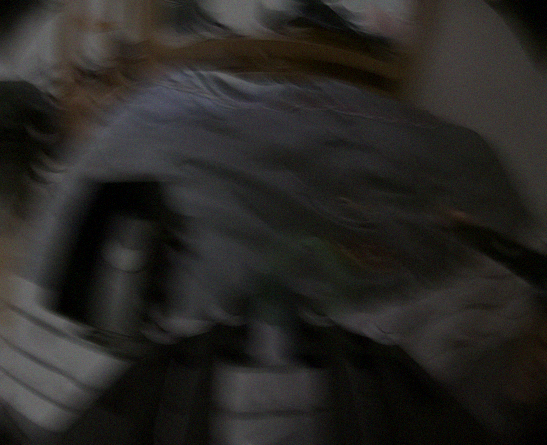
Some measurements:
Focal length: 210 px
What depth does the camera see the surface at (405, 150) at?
15.2in

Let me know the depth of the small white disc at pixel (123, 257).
8.4in

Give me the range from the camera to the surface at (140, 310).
6.0in

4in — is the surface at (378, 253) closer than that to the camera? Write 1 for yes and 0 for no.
0

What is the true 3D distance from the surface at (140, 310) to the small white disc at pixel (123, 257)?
3.9in

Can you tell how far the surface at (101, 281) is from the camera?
7.7in

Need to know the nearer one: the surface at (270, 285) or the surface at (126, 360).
the surface at (126, 360)

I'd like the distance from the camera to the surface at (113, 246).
8.7in

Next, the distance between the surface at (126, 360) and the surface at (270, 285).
3.5in

